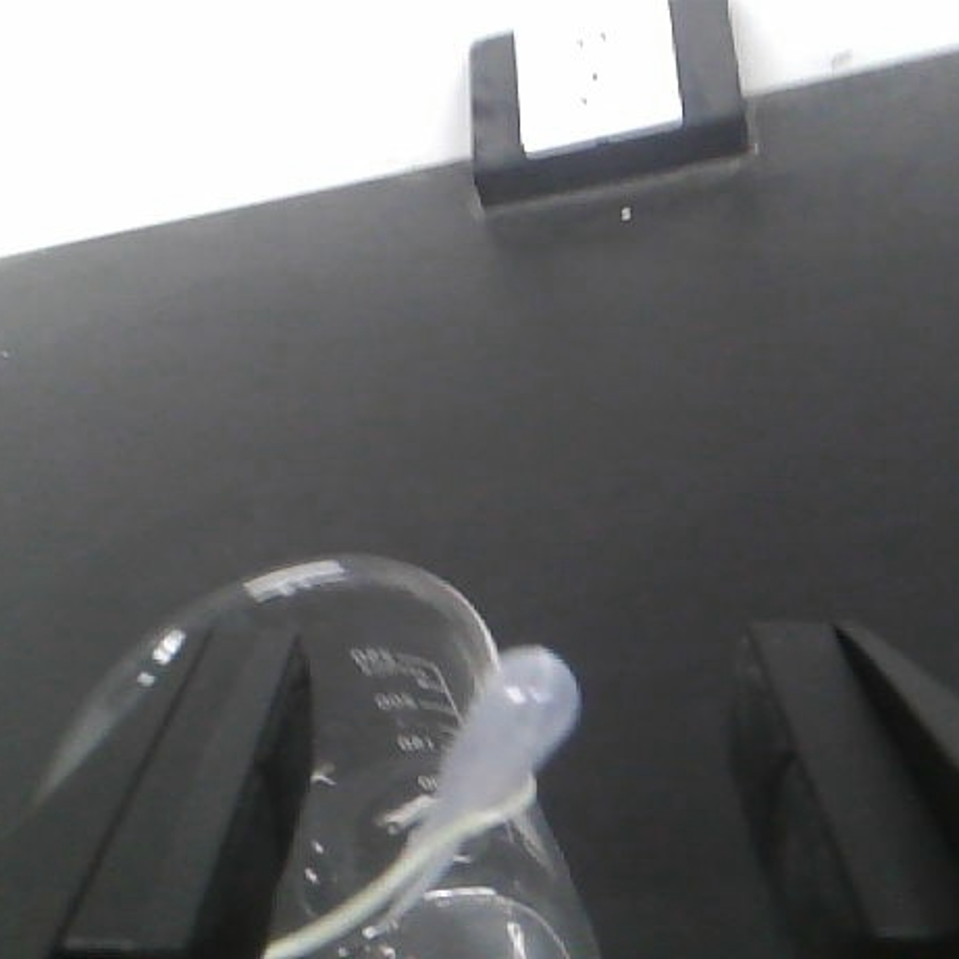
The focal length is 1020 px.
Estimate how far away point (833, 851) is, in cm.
8.0
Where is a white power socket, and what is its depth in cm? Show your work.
Pixel: (595, 73)
Opposite edges: (519, 91), (675, 56)
Apparent size = √((675 − 519)² + (91 − 56)²) = 160 px
Real size ≈ 8.5 cm
Depth = focal length × real size ÷ apparent size = 1020 × 8.5 ÷ 160 = 54.2 cm
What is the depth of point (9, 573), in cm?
40.7
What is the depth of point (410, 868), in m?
0.144
